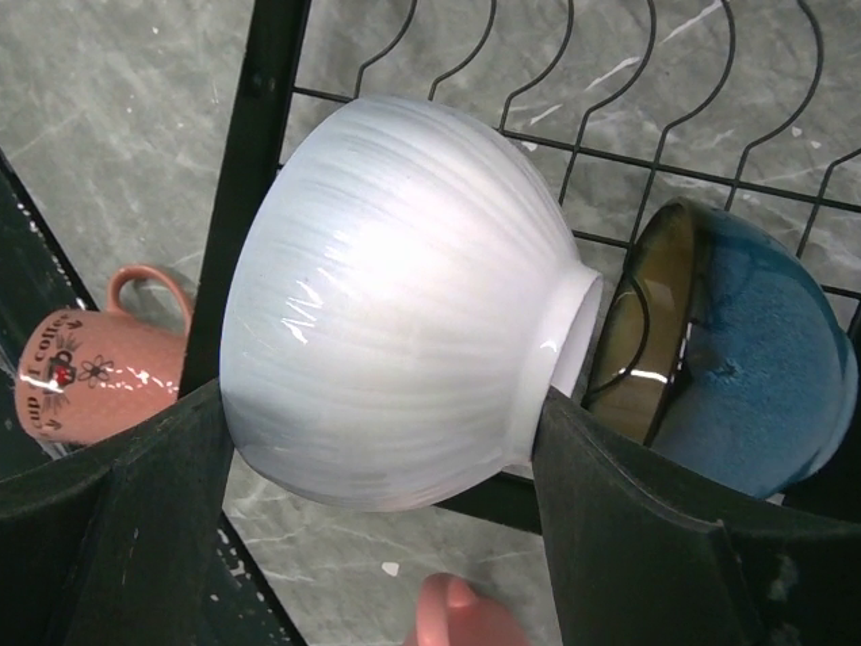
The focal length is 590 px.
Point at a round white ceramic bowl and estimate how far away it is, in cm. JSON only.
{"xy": [402, 297], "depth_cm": 12.1}
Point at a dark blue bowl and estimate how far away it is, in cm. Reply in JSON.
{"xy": [756, 379], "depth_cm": 16.9}
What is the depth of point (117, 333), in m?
0.292
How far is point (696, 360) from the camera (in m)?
0.168
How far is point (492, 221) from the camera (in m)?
0.127
